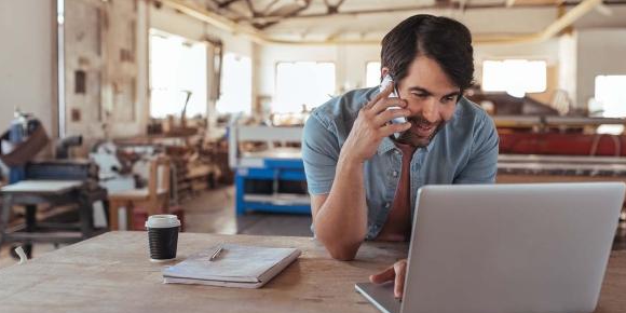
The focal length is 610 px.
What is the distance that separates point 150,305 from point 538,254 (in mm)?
695

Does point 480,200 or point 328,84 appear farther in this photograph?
point 328,84

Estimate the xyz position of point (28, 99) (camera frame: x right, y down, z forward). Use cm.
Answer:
(-283, -56, 609)

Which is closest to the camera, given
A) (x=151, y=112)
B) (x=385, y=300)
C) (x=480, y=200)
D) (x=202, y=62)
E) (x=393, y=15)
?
(x=480, y=200)

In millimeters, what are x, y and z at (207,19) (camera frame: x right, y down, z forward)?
(-1585, -2056, 9214)

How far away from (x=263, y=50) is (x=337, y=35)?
1.72m

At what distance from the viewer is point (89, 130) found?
7.02 metres

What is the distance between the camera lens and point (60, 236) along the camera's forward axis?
4186mm

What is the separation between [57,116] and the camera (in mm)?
6533

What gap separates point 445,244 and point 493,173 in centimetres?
89

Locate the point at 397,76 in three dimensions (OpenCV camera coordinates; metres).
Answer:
(0.21, -0.20, 1.51)

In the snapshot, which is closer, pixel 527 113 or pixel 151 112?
pixel 527 113

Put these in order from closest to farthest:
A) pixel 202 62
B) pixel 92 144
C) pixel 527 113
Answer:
pixel 527 113
pixel 92 144
pixel 202 62

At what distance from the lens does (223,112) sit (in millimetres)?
11452

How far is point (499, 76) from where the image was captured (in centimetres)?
1260

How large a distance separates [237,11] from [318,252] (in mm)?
10188

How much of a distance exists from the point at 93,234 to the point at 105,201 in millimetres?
921

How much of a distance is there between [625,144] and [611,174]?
193 centimetres

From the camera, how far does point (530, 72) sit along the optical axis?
41.5ft

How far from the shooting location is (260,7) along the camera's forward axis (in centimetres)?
1166

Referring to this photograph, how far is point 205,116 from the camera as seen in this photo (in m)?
10.3

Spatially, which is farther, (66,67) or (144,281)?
(66,67)

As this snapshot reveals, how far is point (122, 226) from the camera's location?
16.6 feet
